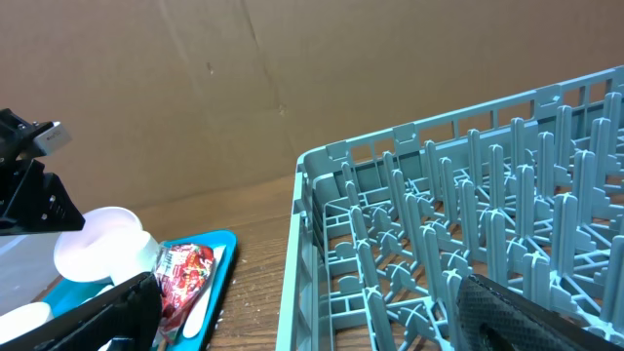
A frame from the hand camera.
Robot self-check: advance 40 cm in gripper direction; still short of the small red snack wrapper? Write 1 for yes and 0 for no. Answer: 0
Need the left-right offset of the small red snack wrapper wrt the fingertips. [centimeters] Answer: left: 15.5 cm
